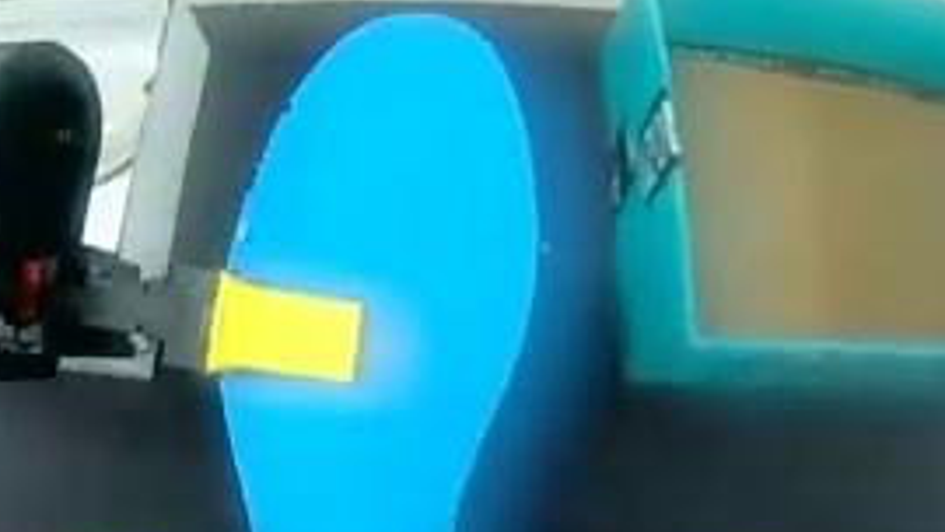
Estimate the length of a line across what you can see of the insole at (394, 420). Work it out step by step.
Physical size ≈ 7.5 cm
Endpoints: (226, 406), (488, 428)
Apparent size = √((488 − 226)² + (428 − 406)²) = 263 px
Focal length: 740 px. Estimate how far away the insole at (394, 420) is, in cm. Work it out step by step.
Distance from the camera = focal length × physical size / apparent size = 740 × 7.5 / 263 = 21.1 cm
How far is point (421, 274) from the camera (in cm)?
20.5
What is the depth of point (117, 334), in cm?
20.6
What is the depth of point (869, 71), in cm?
56.8
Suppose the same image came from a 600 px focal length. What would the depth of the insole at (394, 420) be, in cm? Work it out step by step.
Distance from the camera = focal length × physical size / apparent size = 600 × 7.5 / 263 = 17.1 cm
